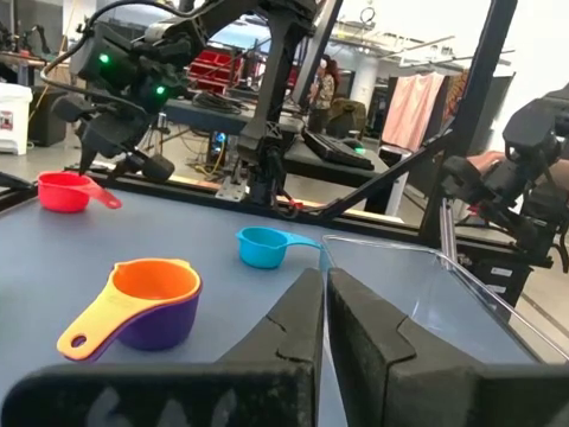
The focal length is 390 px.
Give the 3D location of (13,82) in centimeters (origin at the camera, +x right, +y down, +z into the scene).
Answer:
(-301.1, -145.6, 428.5)

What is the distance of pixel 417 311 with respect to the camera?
1.680 ft

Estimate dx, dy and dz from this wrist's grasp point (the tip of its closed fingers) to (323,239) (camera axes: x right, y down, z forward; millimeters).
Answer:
(54, 23, 540)

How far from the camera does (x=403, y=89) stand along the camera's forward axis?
5.498 m

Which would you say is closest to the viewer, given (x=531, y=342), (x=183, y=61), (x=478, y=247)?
(x=531, y=342)

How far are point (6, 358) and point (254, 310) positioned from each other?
0.231 metres

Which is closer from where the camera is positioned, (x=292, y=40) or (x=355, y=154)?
(x=292, y=40)

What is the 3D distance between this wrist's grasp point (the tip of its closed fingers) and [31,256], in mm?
470

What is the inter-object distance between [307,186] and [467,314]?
71.7 cm

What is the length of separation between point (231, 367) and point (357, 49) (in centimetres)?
518.7

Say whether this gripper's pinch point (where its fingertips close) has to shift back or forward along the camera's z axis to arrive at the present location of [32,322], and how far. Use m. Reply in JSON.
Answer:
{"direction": "forward", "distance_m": 0.246}

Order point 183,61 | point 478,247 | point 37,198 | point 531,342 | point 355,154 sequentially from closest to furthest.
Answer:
point 531,342
point 183,61
point 37,198
point 478,247
point 355,154

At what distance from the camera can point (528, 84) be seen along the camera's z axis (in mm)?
3911

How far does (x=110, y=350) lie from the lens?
33.7 cm

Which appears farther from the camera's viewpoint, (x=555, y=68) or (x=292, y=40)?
(x=555, y=68)

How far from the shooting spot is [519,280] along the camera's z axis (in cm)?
80.6

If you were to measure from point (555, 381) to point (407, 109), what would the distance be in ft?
19.337

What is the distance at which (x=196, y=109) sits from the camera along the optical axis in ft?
3.804

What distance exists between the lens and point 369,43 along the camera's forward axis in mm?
4654

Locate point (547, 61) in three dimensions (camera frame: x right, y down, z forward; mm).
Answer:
(2642, -1532, 3796)

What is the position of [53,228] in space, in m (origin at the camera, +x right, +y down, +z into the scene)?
(-0.323, 0.021, 0.539)

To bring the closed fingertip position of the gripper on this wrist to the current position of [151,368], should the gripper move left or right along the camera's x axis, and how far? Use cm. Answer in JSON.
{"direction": "left", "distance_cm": 2.4}

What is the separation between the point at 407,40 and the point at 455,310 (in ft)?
15.718

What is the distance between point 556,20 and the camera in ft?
12.086

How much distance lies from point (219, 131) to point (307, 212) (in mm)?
519

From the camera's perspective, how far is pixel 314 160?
3.833ft

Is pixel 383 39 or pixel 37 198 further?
pixel 383 39
